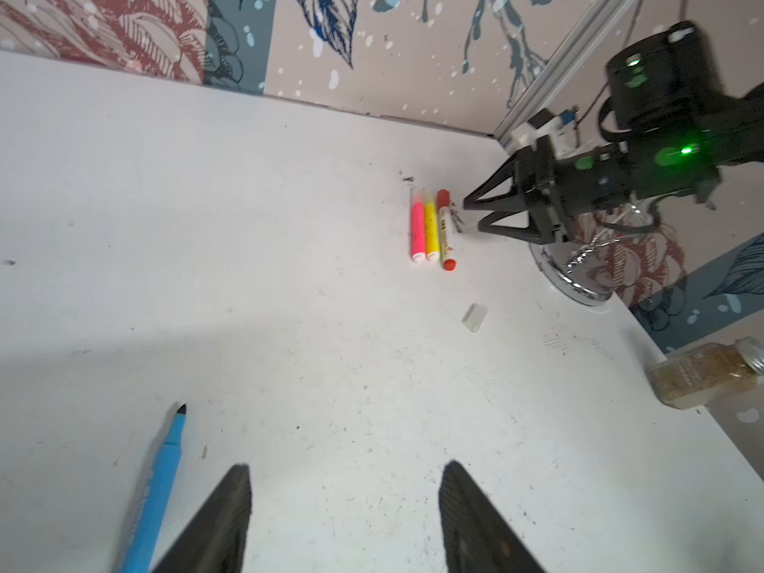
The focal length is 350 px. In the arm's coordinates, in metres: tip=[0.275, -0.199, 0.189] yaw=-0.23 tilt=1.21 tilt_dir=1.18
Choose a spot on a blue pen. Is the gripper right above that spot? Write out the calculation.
Blue pen: at (152, 504)
Spot straight below the gripper: (232, 546)
Offset right in the image ≈ -0.051 m
Offset up in the image ≈ 0.016 m
Image right, in the arm's axes = (cos(yaw), sin(yaw)) = (cos(-0.23), sin(-0.23)) = (0.974, -0.228)
Image up, in the arm's axes = (-sin(yaw), cos(yaw)) = (0.228, 0.974)
Move = offset right · image right + offset up · image up = -0.051 · (0.974, -0.228) + 0.016 · (0.228, 0.974) = (-0.046, 0.027) m
Target = tip + move = (0.275, -0.199) + (-0.046, 0.027) = (0.229, -0.172) m
Length of the move = √((-0.046)² + 0.027²) = 0.053 m
Lined up (within 0.02 m)? 0.053 ≥ 0.02, so no
